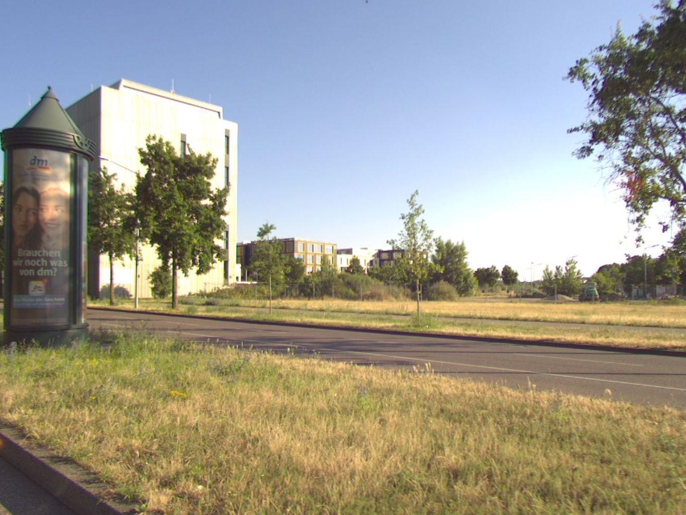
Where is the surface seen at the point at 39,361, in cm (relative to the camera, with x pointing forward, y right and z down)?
(853, -485, 162)

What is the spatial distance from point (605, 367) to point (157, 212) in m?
28.5

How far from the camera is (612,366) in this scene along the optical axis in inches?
420

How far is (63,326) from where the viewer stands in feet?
35.1

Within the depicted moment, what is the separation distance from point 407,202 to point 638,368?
12.0 metres

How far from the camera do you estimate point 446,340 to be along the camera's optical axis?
694 inches

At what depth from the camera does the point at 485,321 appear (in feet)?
81.3

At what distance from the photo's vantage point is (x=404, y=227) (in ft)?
68.4

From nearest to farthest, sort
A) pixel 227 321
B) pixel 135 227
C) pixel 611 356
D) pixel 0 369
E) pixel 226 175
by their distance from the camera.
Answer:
1. pixel 0 369
2. pixel 611 356
3. pixel 227 321
4. pixel 135 227
5. pixel 226 175

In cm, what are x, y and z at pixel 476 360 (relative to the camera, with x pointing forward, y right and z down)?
(1128, 293, 220)

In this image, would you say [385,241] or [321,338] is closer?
[321,338]

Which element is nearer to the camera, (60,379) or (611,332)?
(60,379)

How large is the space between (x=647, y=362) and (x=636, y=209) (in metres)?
8.52

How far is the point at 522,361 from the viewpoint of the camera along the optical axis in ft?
37.1

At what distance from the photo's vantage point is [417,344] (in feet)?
51.4

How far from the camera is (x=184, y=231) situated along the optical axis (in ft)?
103

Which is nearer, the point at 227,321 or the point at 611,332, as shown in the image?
the point at 611,332

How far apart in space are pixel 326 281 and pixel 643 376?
5786 centimetres

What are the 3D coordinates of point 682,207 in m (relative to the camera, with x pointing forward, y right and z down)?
(16.33, 10.84, -1.54)

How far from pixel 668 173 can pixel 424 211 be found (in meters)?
8.80

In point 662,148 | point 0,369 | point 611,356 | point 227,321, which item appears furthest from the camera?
point 227,321

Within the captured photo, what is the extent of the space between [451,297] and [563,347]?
169ft

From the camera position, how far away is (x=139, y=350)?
9539 mm
